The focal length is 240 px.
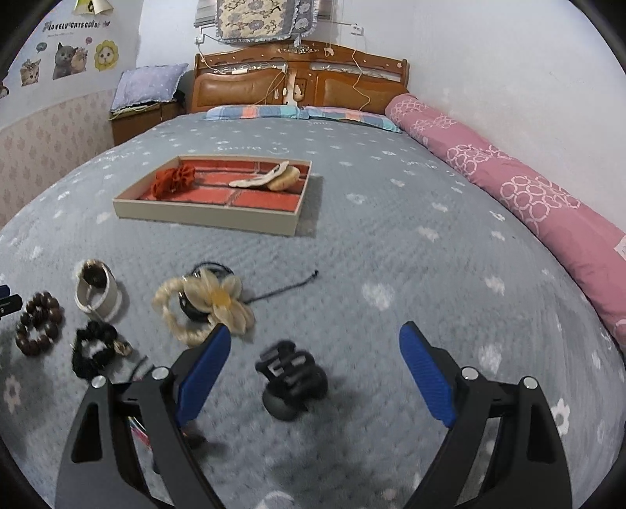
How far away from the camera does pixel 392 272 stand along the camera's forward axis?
0.273 metres

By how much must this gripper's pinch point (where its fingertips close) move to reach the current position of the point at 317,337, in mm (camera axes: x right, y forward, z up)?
(2, 69, -32)

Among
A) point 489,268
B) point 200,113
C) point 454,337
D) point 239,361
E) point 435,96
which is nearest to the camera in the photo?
point 239,361

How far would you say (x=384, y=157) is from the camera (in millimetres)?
716

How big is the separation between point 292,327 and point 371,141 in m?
0.950

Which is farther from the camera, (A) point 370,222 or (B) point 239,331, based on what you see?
(A) point 370,222

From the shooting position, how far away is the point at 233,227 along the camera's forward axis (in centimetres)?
31.3

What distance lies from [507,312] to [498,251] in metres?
0.157

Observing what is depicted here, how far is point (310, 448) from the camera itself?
4.76 inches

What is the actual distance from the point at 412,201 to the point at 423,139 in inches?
33.14

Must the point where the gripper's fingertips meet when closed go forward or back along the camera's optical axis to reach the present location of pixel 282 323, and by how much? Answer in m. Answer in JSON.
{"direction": "forward", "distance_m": 0.079}

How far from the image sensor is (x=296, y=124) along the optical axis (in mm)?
1122

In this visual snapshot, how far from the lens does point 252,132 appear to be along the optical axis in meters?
0.881

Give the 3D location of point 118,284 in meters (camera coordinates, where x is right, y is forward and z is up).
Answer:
(-0.229, 0.212, -0.032)

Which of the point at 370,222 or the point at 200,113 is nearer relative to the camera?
the point at 370,222

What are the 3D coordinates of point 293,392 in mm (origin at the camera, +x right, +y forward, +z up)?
(-12, 122, -77)

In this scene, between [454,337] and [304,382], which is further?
[454,337]

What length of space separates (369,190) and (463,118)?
3.396 feet

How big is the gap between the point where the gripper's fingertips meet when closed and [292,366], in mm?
31

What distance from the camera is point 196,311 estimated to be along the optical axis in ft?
0.639

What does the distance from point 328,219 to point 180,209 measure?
21.8 centimetres

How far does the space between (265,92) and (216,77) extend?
0.480m

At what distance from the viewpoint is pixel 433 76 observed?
1.143 m

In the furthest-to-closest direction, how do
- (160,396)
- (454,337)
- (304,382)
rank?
(454,337), (304,382), (160,396)

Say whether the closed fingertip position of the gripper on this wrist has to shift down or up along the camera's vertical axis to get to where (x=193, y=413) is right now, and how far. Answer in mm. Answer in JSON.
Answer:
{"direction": "down", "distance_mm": 18}

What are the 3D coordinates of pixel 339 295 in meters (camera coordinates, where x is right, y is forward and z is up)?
(0.026, 0.241, -0.038)

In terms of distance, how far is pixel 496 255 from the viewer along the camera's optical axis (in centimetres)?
32.0
